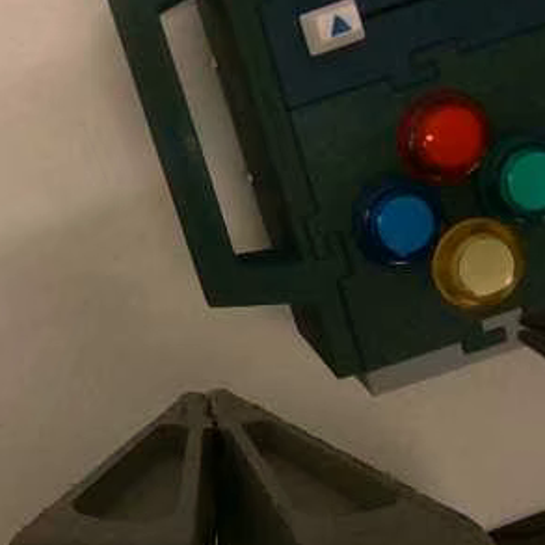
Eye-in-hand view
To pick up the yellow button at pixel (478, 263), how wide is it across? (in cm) 3.3 cm.
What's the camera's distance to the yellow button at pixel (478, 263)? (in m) 0.282 m.
